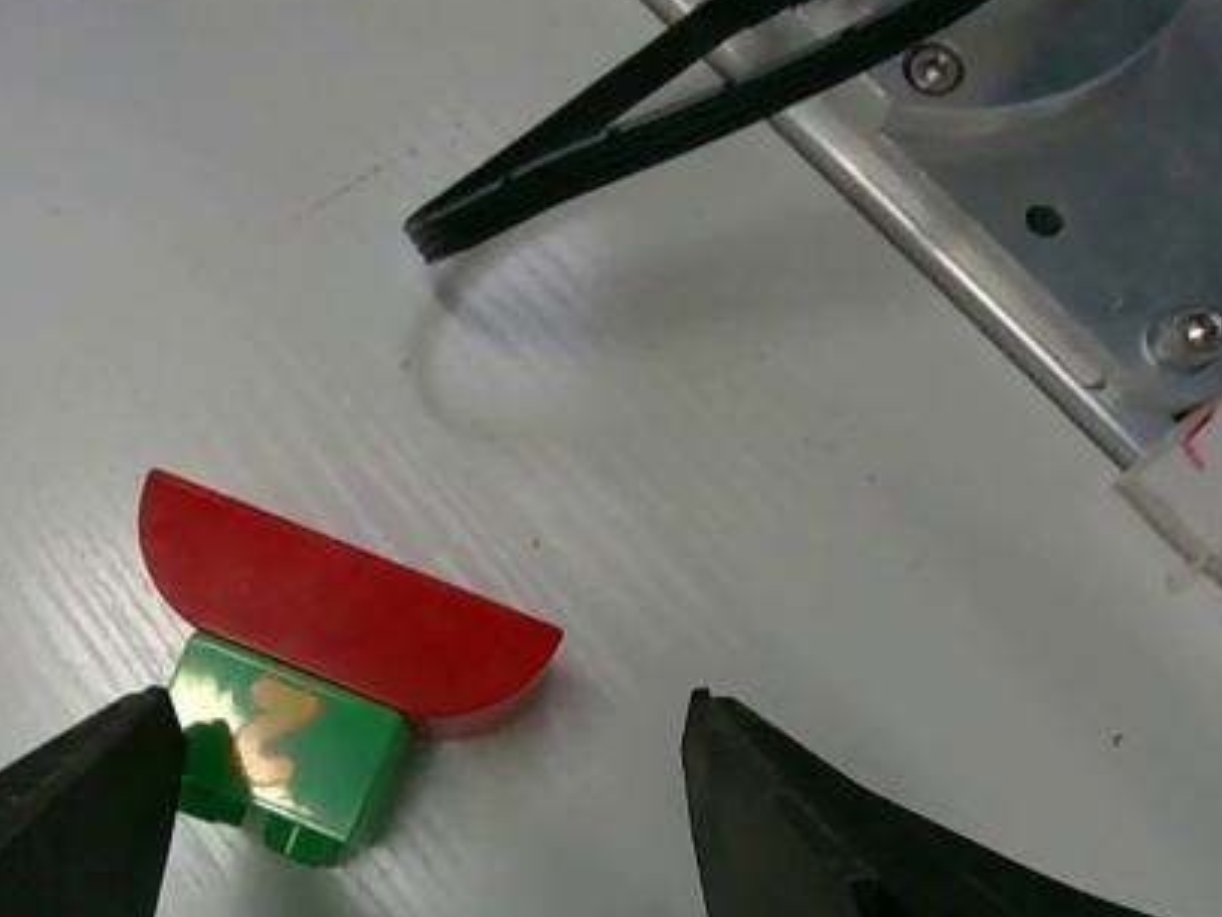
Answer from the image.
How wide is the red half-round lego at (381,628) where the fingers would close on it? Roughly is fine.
2 cm.
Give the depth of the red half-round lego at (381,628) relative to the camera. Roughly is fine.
16 cm.
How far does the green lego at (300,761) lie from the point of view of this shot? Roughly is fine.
16 cm.
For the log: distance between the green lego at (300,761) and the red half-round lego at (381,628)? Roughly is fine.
2 cm.
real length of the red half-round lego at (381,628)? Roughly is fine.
6 cm.
